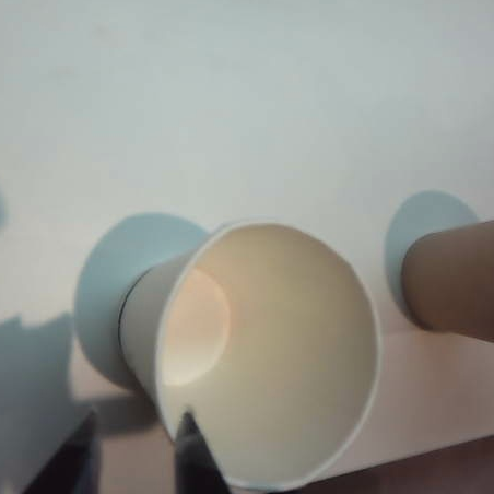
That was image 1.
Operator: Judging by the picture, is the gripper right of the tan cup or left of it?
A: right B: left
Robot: B
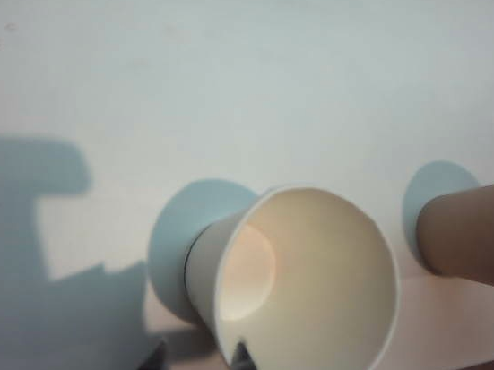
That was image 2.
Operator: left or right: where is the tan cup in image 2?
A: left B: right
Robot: B
